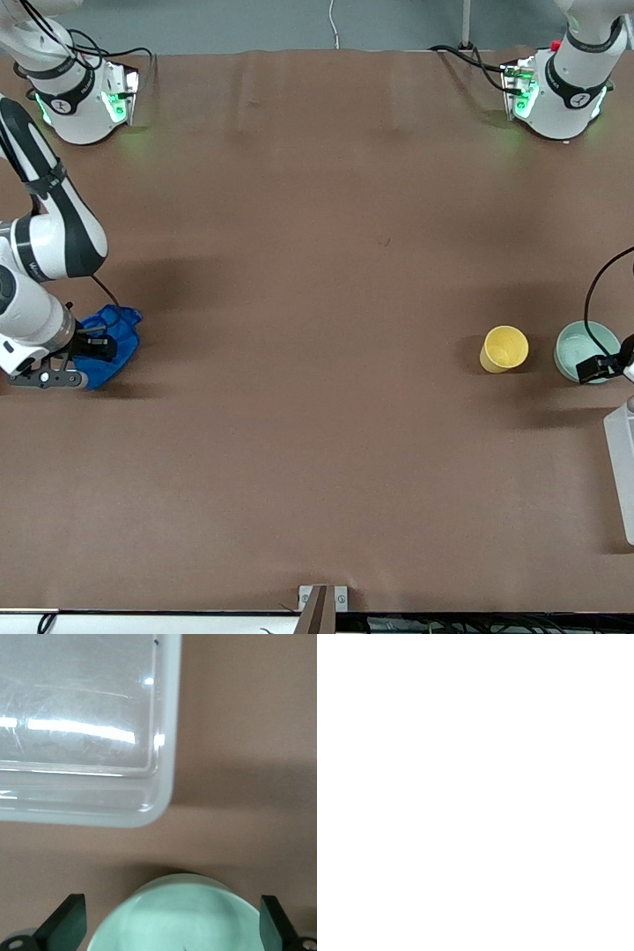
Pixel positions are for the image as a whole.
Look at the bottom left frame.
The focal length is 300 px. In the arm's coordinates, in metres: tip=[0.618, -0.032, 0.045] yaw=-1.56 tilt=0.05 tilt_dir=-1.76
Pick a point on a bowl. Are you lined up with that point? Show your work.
Bowl: pixel (173, 932)
Going straight down, the gripper lands at: (173, 891)
Error right in the picture ~ 0.000 m
Error up in the picture ~ -0.037 m
Picture right, in the arm's axes = (cos(yaw), sin(yaw)) = (cos(-1.56), sin(-1.56)) = (0.011, -1.000)
Picture up, in the arm's axes = (-sin(yaw), cos(yaw)) = (1.000, 0.011)
Move = error right * picture right + error up * picture up = 0.000 * (0.011, -1.000) + (-0.037) * (1.000, 0.011) = (-0.037, 0.000) m
Target = tip + move = (0.618, -0.032) + (-0.037, 0.000) = (0.581, -0.032) m
Length of the move = sqrt((-0.037)**2 + 0.000**2) = 0.037 m
Lined up (within 0.02 m)? 0.037 >= 0.02, so no
